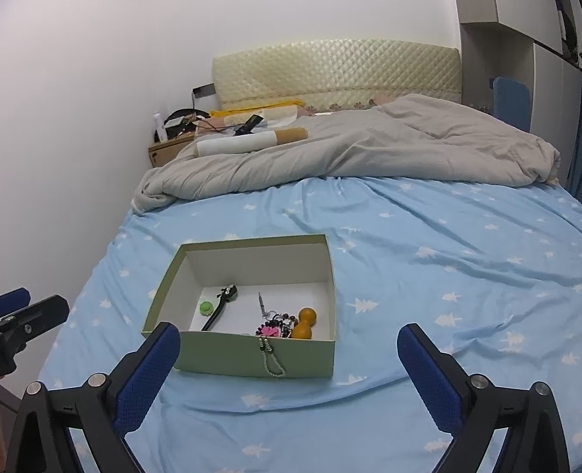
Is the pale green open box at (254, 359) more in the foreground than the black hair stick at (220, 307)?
yes
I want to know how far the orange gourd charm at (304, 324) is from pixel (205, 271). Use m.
0.198 m
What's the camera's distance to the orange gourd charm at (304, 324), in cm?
36.2 cm
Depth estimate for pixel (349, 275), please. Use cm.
45.1 cm
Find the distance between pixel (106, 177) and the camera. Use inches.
43.9 in
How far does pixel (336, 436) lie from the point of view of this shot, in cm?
24.1 cm
